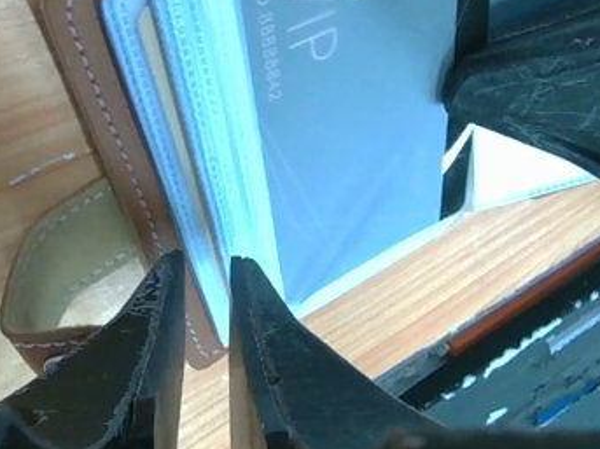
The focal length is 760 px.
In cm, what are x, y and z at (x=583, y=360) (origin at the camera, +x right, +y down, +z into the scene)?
(12.0, 5.8, 34.2)

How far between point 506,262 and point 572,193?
32 mm

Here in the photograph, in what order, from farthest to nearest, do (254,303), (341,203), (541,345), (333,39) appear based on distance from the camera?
1. (541,345)
2. (341,203)
3. (333,39)
4. (254,303)

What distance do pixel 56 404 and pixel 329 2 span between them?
0.293 feet

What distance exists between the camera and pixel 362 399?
0.083 m

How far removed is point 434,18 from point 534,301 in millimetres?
178

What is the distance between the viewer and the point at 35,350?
0.140 metres

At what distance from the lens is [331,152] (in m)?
0.157

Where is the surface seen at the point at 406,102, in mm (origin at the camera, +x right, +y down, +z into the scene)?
(22, -26, 161)

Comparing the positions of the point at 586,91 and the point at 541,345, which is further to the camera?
the point at 541,345

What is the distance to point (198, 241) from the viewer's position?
152 mm

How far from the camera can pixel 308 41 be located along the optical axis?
0.454 feet

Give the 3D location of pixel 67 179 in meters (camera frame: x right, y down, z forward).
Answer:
(-0.043, -0.008, 0.134)

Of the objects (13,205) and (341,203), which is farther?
(341,203)

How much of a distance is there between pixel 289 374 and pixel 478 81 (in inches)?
3.51

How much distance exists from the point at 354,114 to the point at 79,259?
6.2 centimetres

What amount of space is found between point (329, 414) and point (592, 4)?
0.112 m

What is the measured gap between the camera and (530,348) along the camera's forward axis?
11.89 inches

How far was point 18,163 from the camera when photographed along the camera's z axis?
12.6 cm

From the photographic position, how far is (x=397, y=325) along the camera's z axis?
23.3 cm

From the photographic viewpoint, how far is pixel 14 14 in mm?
112

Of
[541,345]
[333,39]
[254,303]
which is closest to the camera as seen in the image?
[254,303]

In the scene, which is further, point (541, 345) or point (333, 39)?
point (541, 345)
